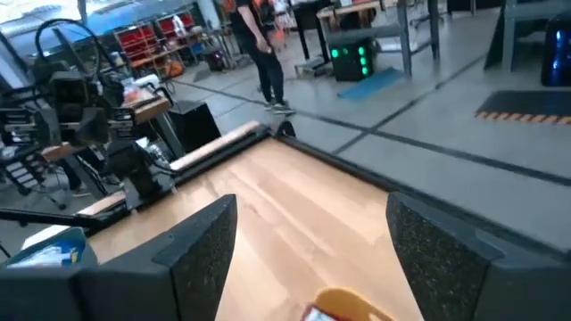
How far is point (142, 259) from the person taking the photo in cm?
6.3

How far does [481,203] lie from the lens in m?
1.485

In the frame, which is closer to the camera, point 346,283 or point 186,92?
point 346,283

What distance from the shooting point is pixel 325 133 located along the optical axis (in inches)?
107.80

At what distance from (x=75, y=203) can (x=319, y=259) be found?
121.18 inches

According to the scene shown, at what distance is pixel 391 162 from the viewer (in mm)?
2023

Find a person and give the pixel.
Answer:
(263, 45)

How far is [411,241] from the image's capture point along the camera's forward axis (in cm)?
8.8

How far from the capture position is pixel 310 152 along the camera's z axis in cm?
71.1

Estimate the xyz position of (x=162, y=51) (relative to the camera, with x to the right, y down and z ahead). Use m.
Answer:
(-1.977, -1.762, 4.713)

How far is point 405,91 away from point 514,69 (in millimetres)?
918

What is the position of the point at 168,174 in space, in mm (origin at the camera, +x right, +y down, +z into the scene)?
(-322, 41, 806)

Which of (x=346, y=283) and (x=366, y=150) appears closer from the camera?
(x=346, y=283)

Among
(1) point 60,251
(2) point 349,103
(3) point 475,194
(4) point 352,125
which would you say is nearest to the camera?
(1) point 60,251

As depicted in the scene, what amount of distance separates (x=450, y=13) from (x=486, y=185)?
12.663ft

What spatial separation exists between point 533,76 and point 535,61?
0.290 m

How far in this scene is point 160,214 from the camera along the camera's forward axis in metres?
0.692

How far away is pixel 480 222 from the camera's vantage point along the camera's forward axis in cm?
38.7
